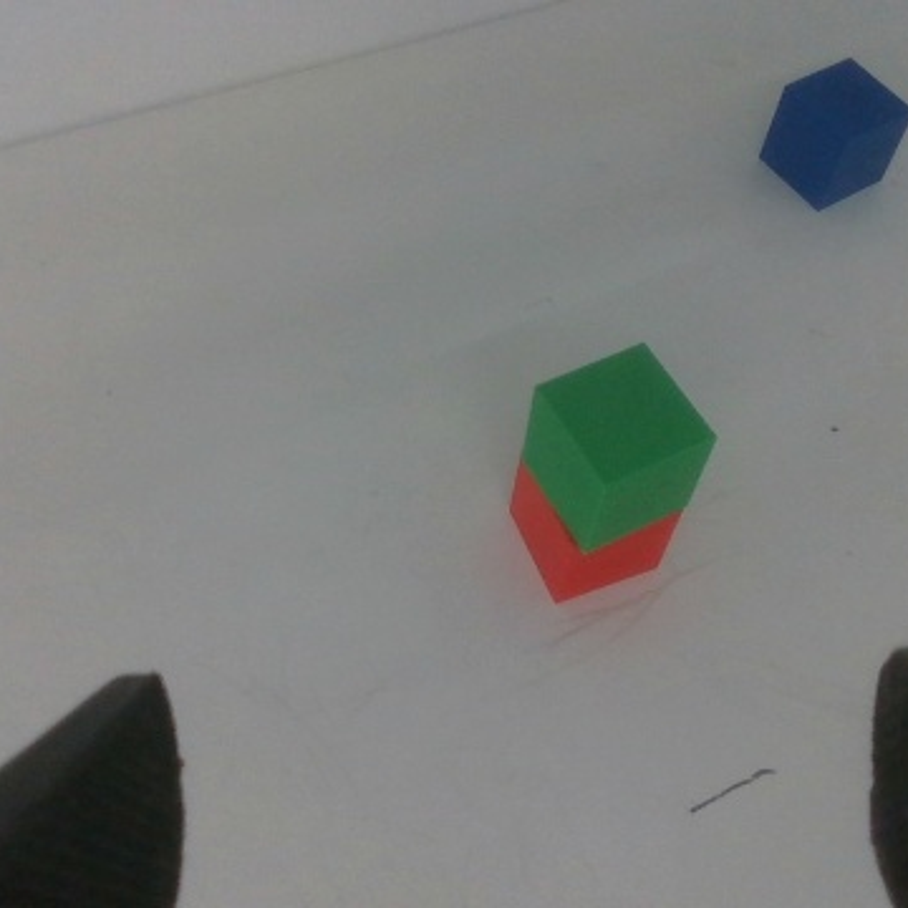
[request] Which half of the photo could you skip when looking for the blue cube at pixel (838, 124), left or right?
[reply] left
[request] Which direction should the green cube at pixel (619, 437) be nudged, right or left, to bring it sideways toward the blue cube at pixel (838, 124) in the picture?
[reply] right
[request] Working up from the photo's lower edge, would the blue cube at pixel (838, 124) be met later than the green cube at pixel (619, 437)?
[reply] yes
